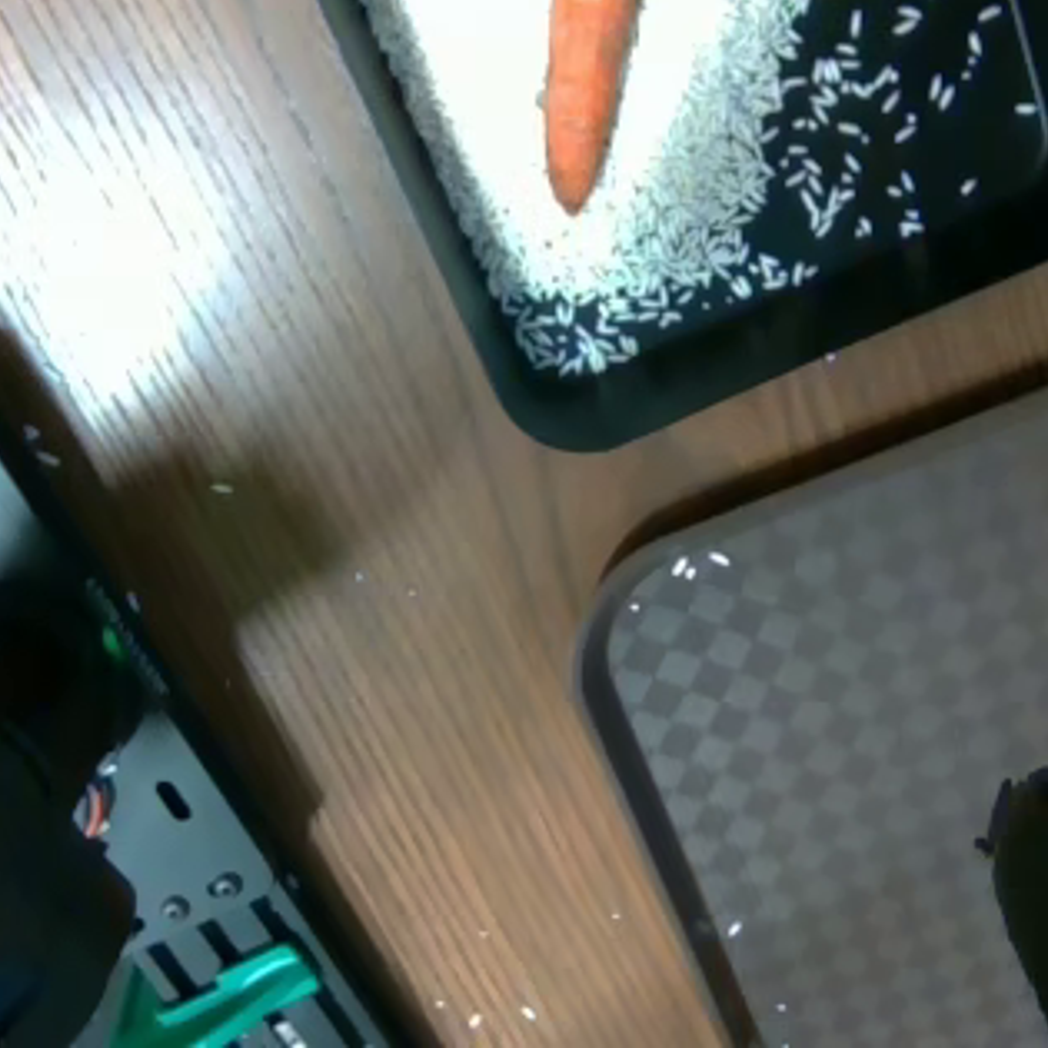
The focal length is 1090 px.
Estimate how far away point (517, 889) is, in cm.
38.8
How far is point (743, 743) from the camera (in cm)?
37.1
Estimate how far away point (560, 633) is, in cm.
35.7
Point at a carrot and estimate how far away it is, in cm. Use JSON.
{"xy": [583, 44], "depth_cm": 28.0}
